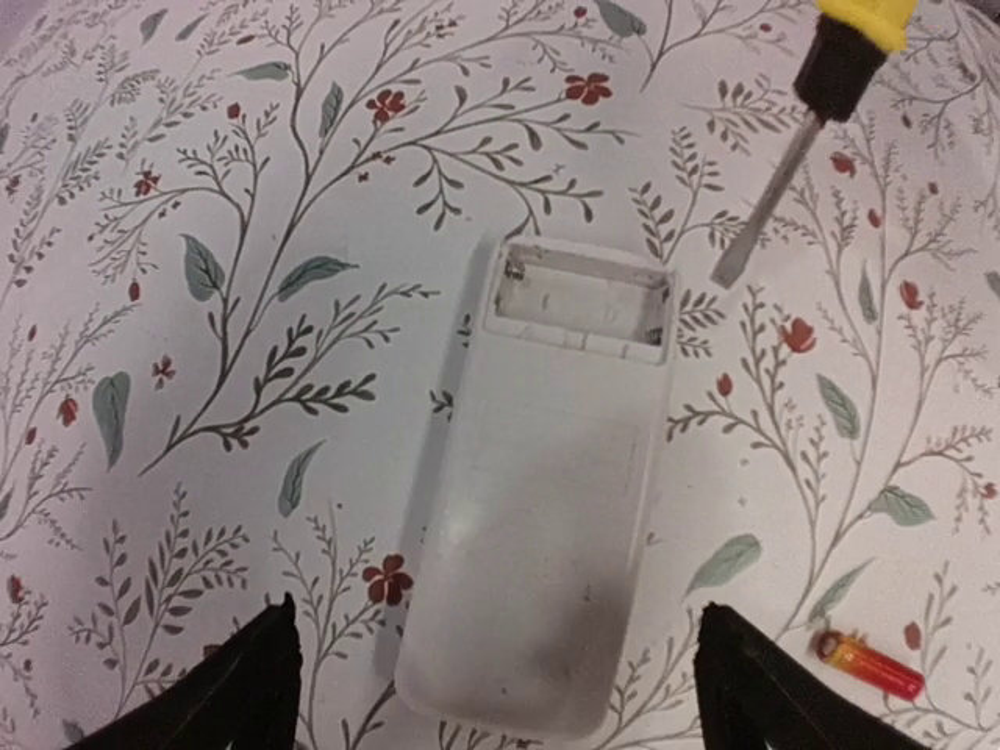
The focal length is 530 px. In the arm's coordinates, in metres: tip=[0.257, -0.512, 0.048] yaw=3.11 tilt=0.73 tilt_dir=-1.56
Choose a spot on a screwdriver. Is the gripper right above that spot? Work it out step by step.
Screwdriver: at (860, 32)
Where the gripper would land: (502, 616)
Error right in the image: about 0.065 m
Error up in the image: about 0.098 m
Image right, in the arm's axes = (cos(yaw), sin(yaw)) = (cos(3.11), sin(3.11)) = (-1.000, 0.032)
Image up, in the arm's axes = (-sin(yaw), cos(yaw)) = (-0.032, -1.000)
Move = error right * image right + error up * image up = 0.065 * (-1.000, 0.032) + 0.098 * (-0.032, -1.000) = (-0.068, -0.096) m
New position = tip + move = (0.257, -0.512) + (-0.068, -0.096) = (0.189, -0.608) m
Distance to move = sqrt((-0.068)^2 + (-0.096)^2) = 0.118 m
Lined up (within 0.02 m)? 0.118 >= 0.02, so no
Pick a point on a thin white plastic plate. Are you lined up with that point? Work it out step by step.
Thin white plastic plate: at (550, 475)
Where the gripper would land: (502, 616)
Error right in the image: about 0.012 m
Error up in the image: about 0.034 m
Image right, in the arm's axes = (cos(yaw), sin(yaw)) = (cos(3.11), sin(3.11)) = (-1.000, 0.032)
Image up, in the arm's axes = (-sin(yaw), cos(yaw)) = (-0.032, -1.000)
Move = error right * image right + error up * image up = 0.012 * (-1.000, 0.032) + 0.034 * (-0.032, -1.000) = (-0.013, -0.034) m
New position = tip + move = (0.257, -0.512) + (-0.013, -0.034) = (0.244, -0.546) m
Distance to move = sqrt((-0.013)^2 + (-0.034)^2) = 0.036 m
Lined up (within 0.02 m)? 0.036 >= 0.02, so no
